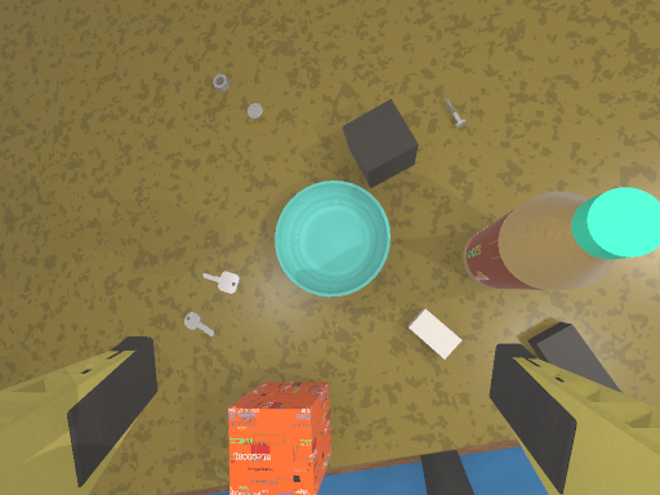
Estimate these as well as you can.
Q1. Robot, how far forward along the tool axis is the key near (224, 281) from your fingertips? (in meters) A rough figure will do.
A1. Around 0.25 m.

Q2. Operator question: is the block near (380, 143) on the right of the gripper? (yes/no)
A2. Yes.

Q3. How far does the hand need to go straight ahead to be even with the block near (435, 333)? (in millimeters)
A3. Around 188 mm.

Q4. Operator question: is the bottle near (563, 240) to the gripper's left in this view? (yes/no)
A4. No.

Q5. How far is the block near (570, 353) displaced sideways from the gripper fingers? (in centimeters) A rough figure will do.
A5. 21 cm right.

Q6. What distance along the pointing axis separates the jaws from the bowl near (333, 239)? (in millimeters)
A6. Around 246 mm.

